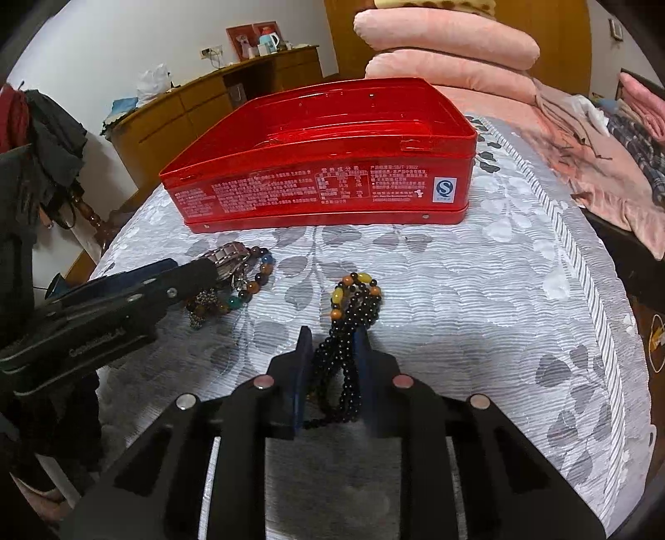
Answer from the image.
<question>Looking at this photo, what's the depth of the point at column 377, row 452? Report lengths in inches. Digits only.</question>
<answer>3.5</answer>
<question>How far does the camera sit from the bed seen at column 477, row 291? Report lengths in inches. Digits only.</question>
<answer>5.1</answer>
<question>Depth estimate for the point at column 384, row 276, please. Report lengths in inches. Digits only.</question>
<answer>5.9</answer>
<question>Is the point at column 290, row 411 at less than 5.9 inches from the camera? True or false?</question>
<answer>true</answer>
<question>distance from the red tin seen at column 324, row 182 to the point at column 536, row 253? Report lengths in inches. Digits only.</question>
<answer>6.1</answer>
<question>i need the depth for the red tin seen at column 324, row 182
Report lengths in inches. Digits only.</question>
<answer>6.2</answer>
<question>quick q: the point at column 370, row 351 farther from cam than the point at column 483, row 285? True or false?</question>
<answer>false</answer>
